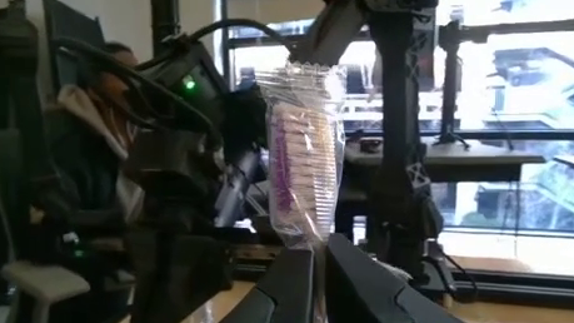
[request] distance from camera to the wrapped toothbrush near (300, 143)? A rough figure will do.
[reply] Approximately 11 cm
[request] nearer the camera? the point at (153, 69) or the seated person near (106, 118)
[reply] The point at (153, 69)
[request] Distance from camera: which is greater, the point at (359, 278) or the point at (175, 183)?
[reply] The point at (175, 183)
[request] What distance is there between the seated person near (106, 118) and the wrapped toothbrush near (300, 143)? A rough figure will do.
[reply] Approximately 110 cm
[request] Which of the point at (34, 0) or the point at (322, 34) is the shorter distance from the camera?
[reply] The point at (322, 34)
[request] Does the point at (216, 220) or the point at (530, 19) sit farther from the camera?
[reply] The point at (530, 19)
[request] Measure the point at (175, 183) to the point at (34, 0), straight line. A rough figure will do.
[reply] Approximately 222 cm
